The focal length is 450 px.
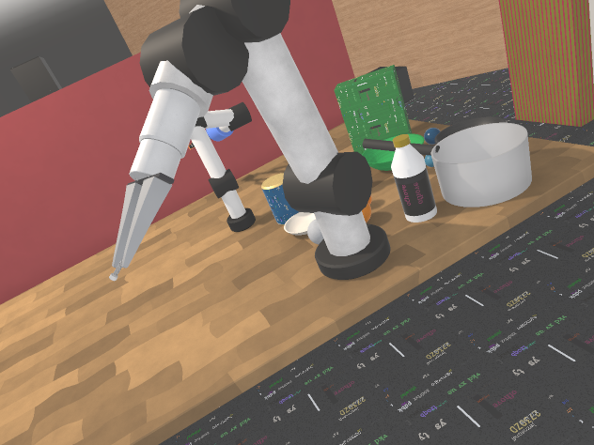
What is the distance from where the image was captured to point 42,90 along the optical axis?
185.9 cm

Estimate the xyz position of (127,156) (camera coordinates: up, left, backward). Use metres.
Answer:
(0.208, 0.534, -1.379)

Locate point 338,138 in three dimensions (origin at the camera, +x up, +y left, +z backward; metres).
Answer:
(0.280, -0.138, -1.514)

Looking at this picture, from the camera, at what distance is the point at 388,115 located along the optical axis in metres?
1.206

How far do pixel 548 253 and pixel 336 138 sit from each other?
0.899 m

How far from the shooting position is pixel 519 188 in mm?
856

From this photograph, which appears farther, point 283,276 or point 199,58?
point 283,276

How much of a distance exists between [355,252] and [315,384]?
87.8 centimetres

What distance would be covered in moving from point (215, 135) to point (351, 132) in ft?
1.240

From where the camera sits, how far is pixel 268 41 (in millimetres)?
631

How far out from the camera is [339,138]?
1.510 meters

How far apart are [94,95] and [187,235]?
0.499 metres

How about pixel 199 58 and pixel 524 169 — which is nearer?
pixel 199 58

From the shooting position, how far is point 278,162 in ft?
5.017

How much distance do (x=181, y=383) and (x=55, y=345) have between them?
457 mm

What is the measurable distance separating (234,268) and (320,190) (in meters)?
0.358

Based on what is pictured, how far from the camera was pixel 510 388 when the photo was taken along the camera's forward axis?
128.4 centimetres

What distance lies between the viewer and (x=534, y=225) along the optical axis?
1861 millimetres

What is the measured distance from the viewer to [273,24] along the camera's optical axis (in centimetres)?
61.1

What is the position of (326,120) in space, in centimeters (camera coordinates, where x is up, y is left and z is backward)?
(36.3, -10.3, -161.4)
